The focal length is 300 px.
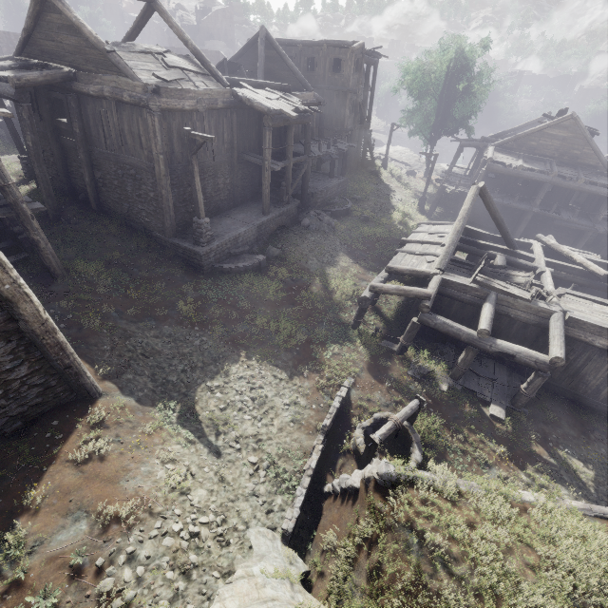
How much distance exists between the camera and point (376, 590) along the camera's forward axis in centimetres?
506

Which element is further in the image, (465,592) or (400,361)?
(400,361)

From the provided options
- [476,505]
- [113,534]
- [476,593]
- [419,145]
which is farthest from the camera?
[419,145]

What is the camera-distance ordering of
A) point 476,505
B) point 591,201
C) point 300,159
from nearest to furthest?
point 476,505
point 300,159
point 591,201

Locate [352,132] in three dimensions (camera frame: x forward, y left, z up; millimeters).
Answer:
(28297, -4554, 15961)

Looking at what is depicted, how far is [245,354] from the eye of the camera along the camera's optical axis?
1165 centimetres

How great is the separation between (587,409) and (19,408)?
1853 cm

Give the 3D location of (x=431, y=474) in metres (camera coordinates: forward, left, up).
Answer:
(6.27, -2.64, -3.52)

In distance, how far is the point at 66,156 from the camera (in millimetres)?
15547

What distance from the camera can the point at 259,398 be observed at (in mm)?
10391

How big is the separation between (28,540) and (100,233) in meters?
13.3

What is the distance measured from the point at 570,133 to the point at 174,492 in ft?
107

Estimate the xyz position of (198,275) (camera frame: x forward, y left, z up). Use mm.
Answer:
(14320, 4990, 1320)

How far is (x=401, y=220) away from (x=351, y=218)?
15.9 ft

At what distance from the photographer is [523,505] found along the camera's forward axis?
6.02 meters

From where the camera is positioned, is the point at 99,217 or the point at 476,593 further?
the point at 99,217

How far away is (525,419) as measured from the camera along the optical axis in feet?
36.9

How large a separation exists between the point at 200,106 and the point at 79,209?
27.5 feet

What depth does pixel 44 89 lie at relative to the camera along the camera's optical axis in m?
14.0

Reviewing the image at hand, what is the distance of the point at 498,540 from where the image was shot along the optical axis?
5258mm

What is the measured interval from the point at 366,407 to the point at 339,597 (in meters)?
5.83

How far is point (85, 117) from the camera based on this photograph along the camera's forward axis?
13805 mm

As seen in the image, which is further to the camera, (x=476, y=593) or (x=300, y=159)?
(x=300, y=159)
